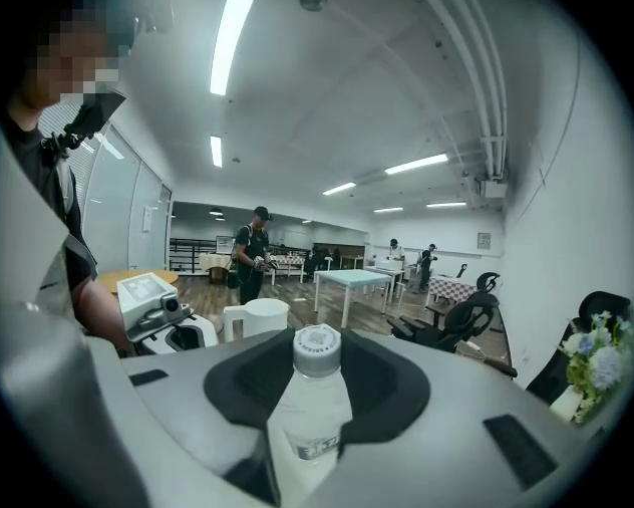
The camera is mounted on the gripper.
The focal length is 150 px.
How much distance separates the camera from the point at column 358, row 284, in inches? 85.3 in
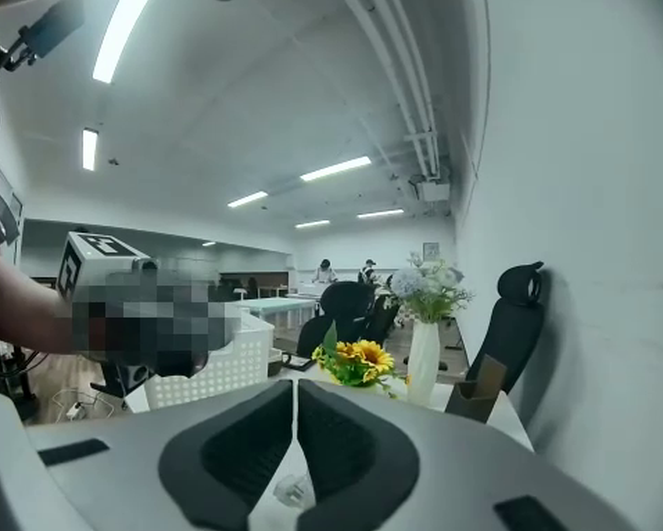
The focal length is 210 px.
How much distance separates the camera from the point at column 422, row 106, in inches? 70.2 in
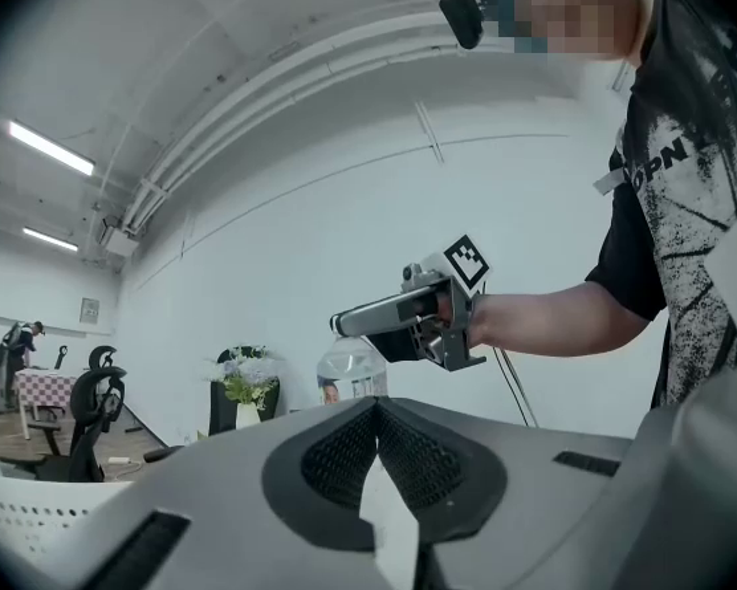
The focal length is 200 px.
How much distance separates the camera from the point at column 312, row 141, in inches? 51.8 in
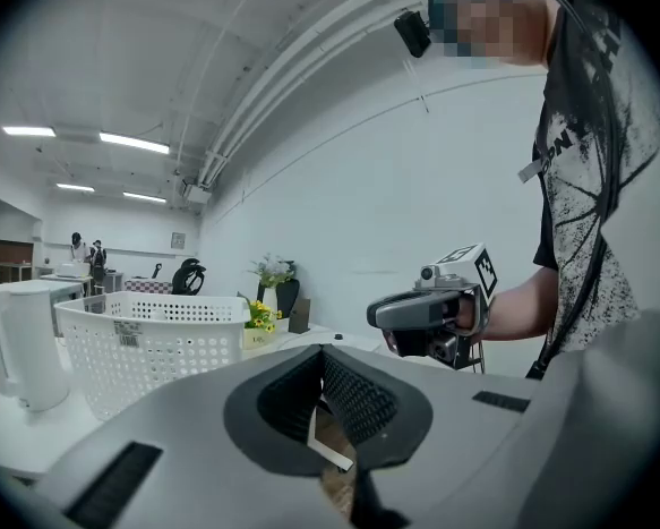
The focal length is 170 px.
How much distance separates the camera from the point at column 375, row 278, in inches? 39.1 in
